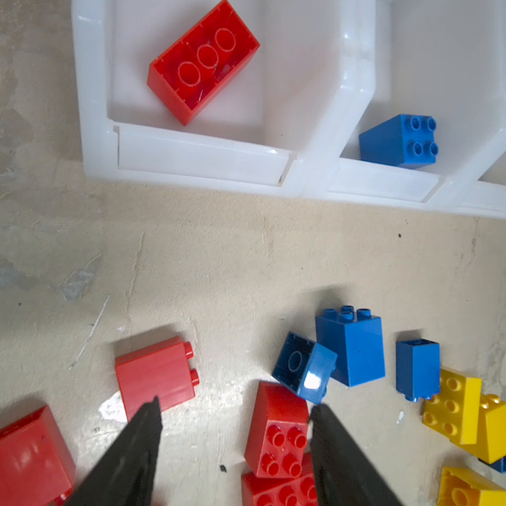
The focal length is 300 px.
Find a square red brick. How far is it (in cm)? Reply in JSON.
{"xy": [154, 374], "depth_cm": 16.7}
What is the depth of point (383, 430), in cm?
24.4
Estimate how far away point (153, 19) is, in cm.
18.5
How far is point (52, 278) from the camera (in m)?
0.16
